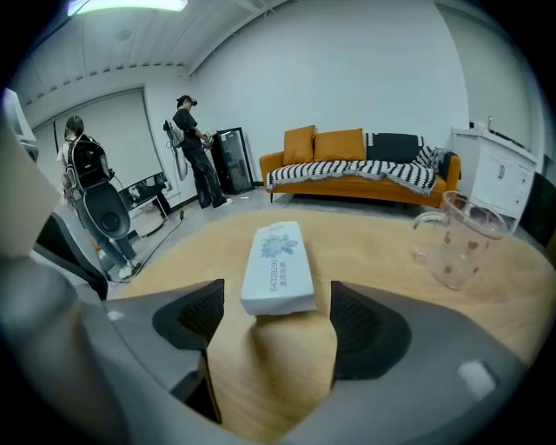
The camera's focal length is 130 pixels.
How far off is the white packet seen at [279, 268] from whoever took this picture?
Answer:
Approx. 10.7 centimetres.
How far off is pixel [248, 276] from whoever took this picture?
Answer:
Approx. 10.6 centimetres.
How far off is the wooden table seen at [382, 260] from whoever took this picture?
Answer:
Approx. 15.1 centimetres.
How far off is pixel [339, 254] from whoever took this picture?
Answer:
Approx. 18.2 centimetres.
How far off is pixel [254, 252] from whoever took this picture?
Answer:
Approx. 12.3 centimetres.
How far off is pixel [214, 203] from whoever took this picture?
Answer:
Approx. 188.5 centimetres.
